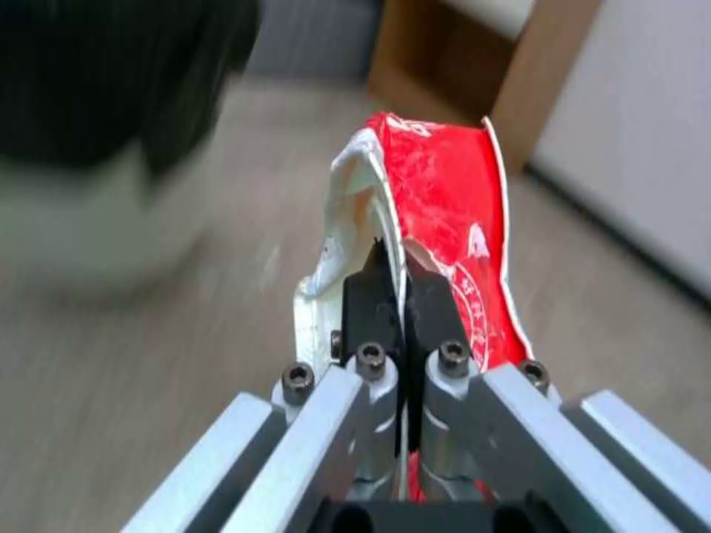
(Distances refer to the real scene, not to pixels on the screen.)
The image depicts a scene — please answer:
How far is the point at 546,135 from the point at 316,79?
0.661 m

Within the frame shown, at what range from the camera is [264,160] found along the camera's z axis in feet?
1.976

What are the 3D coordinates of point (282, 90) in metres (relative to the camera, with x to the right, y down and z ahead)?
(-0.164, -0.295, 0.800)

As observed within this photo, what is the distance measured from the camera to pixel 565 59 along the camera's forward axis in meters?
0.891

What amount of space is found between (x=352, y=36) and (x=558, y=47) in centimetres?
51.9

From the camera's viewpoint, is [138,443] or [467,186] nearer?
[467,186]

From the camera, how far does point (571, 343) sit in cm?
55.7

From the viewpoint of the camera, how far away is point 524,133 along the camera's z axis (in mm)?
941

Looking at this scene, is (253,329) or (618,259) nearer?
(253,329)

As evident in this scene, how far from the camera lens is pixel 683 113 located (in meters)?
0.819

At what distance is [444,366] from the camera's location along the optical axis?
0.089 m

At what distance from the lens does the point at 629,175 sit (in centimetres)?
90.4

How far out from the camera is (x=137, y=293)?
0.373 metres

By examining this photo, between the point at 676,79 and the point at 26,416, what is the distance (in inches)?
47.09

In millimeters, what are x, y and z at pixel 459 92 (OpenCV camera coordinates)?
(314, -400, 1098)

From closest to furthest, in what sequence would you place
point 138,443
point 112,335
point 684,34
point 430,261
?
point 430,261 → point 138,443 → point 112,335 → point 684,34

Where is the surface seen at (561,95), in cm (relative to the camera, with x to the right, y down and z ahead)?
(56.0, -35.4, 97.9)

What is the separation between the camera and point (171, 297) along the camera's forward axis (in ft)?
1.258

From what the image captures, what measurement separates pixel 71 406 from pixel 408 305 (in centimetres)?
31.6

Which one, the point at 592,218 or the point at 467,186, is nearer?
the point at 467,186

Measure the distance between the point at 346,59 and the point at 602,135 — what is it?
698 mm

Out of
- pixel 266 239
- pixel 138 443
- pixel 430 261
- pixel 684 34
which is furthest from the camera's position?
pixel 684 34

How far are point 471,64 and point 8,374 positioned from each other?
114.0cm
